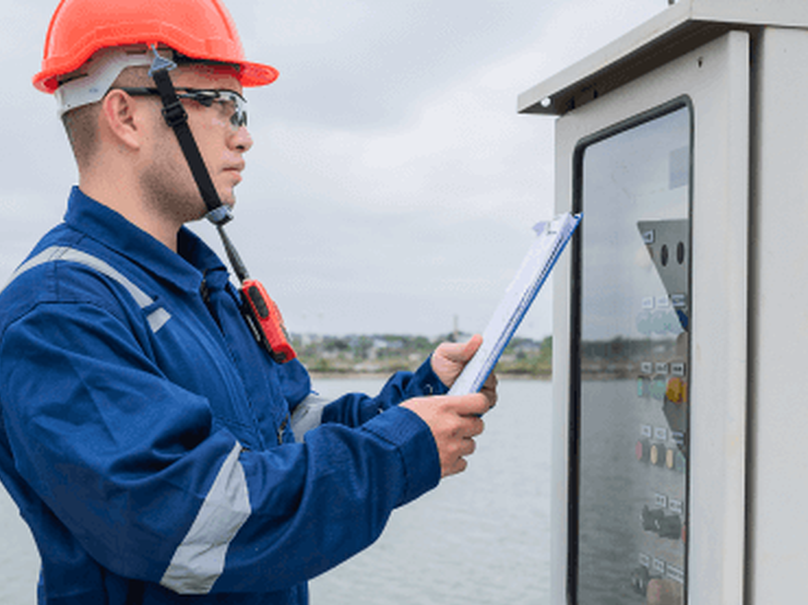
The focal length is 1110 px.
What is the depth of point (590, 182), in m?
1.852
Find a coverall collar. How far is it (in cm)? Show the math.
Position in the image: (145, 243)
Edges: (66, 206), (223, 280)
Size in pixels = sqrt((223 - 66)^2 + (280 - 206)^2) = 174 px
Real size: about 22.2 cm
Distance = focal length * real size / size in pixels = 1110 * 22.2 / 174 = 141.6 cm
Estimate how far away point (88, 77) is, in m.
1.448
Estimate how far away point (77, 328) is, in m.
1.219
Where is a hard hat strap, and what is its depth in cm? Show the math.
Position in the image: (186, 140)
Edges: (153, 49), (219, 228)
Size in pixels = sqrt((219 - 153)^2 + (228 - 49)^2) = 191 px
Real size: about 24.4 cm
Distance = focal length * real size / size in pixels = 1110 * 24.4 / 191 = 141.8 cm
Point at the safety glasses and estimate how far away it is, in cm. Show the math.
Position in the image: (206, 101)
Edges: (112, 88), (247, 112)
Size in pixels = sqrt((247 - 112)^2 + (112 - 88)^2) = 137 px
Real size: about 18.6 cm
Distance = focal length * real size / size in pixels = 1110 * 18.6 / 137 = 150.7 cm
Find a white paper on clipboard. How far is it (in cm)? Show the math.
Position in the image: (516, 302)
Edges: (461, 394), (566, 215)
Size in pixels = sqrt((566 - 461)^2 + (394 - 215)^2) = 208 px
Real size: about 26.0 cm
Distance = focal length * real size / size in pixels = 1110 * 26.0 / 208 = 138.8 cm
